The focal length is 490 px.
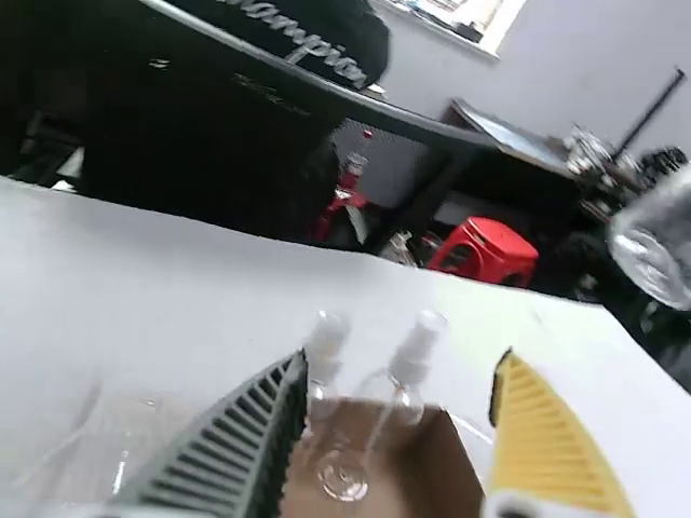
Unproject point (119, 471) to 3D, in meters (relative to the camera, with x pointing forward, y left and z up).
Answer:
(0.282, 0.132, -0.122)

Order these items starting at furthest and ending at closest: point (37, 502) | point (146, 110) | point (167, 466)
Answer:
point (146, 110)
point (37, 502)
point (167, 466)

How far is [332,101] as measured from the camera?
488 millimetres

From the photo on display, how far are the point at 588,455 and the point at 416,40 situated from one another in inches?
96.02

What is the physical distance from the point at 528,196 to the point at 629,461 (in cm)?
195.4

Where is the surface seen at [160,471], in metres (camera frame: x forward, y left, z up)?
(0.083, 0.032, -0.036)

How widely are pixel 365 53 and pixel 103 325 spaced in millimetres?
651

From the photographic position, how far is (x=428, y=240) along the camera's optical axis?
236.1 cm

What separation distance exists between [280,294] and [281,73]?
0.689 ft

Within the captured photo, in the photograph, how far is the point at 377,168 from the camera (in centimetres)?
60.8

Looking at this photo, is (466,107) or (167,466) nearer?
(167,466)

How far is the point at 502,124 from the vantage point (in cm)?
229.4

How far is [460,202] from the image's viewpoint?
7.429 ft

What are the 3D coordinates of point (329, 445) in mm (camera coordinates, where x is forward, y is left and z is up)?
(341, 12, -130)

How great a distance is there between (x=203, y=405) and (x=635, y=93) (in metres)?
2.892

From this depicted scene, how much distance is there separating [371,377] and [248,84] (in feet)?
0.999

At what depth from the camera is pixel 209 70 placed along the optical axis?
1.546 feet

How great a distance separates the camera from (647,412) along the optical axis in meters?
0.549

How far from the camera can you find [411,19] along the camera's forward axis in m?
2.224

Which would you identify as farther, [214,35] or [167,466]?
[214,35]

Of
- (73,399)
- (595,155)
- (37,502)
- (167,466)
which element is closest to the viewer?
(167,466)

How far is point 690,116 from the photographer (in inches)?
101.16
